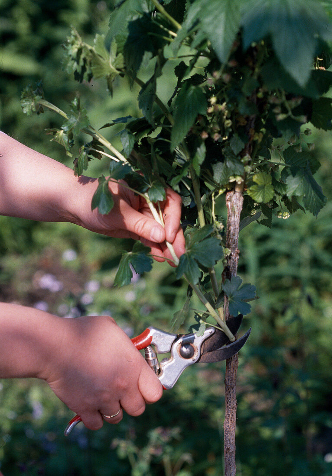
> Along the viewing direction, how far away is the pruning shears near (183, 351)?
approx. 0.638 metres
> Which would need a longer box to fit in, the red shear handle near (138, 345) or the pruning shears near (183, 351)?
the pruning shears
> What is the true 3D distance from the red shear handle near (138, 345) to the pruning shears near (183, 351)?
approx. 0.045 metres
> Tell me how far into the scene the red shear handle near (138, 345) sits, measured from the camera.
approx. 0.647 metres
